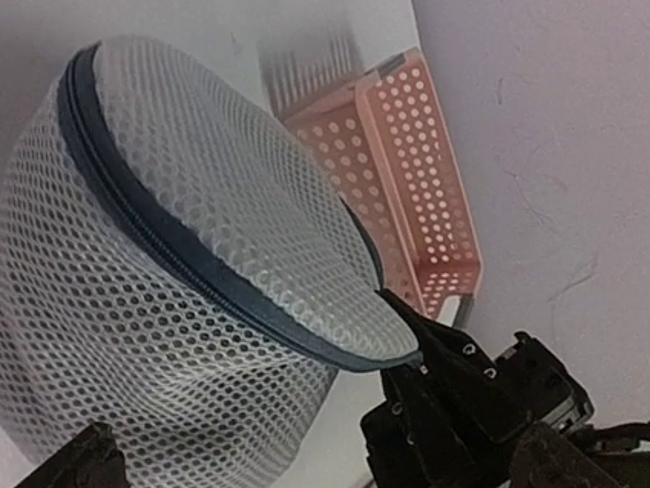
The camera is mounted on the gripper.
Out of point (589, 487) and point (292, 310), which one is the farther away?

Point (292, 310)

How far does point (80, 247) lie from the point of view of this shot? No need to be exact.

13 centimeters

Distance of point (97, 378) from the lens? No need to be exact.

14 centimeters

